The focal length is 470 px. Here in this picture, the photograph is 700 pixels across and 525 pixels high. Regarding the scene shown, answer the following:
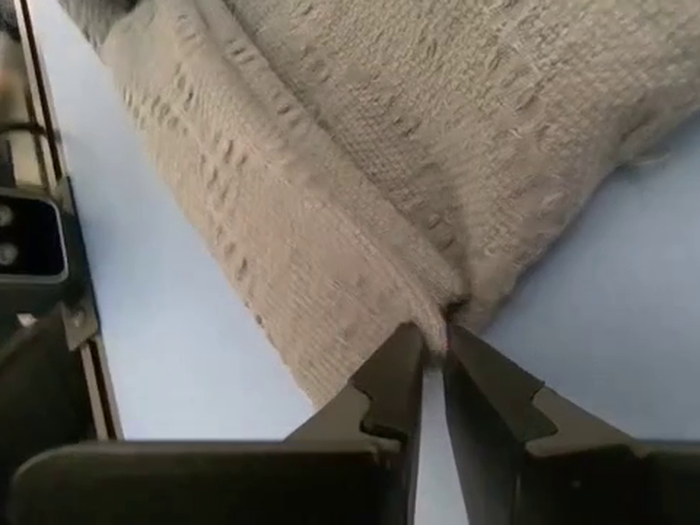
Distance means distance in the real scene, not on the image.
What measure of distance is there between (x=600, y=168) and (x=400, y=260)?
49 millimetres

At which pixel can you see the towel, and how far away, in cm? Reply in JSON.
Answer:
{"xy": [353, 131], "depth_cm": 13.9}

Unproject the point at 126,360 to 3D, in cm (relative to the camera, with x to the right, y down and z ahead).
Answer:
(-9.9, 4.4, 21.6)

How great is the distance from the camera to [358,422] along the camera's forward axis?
6.1 cm

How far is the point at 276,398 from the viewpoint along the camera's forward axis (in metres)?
0.160

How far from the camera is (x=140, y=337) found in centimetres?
21.2

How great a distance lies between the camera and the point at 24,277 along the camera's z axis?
210 millimetres

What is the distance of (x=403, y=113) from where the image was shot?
131 mm

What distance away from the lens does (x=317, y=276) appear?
123 mm

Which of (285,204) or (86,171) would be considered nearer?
(285,204)

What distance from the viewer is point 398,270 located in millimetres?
110

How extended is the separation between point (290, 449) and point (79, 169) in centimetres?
27.0

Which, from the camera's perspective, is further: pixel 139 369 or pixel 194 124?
pixel 139 369

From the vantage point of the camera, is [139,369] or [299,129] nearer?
[299,129]

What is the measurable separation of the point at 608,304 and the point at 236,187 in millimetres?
103

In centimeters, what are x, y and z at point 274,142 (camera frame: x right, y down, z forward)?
(-2.0, -3.3, 13.0)

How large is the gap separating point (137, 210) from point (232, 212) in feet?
0.362

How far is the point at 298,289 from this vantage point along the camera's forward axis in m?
0.126
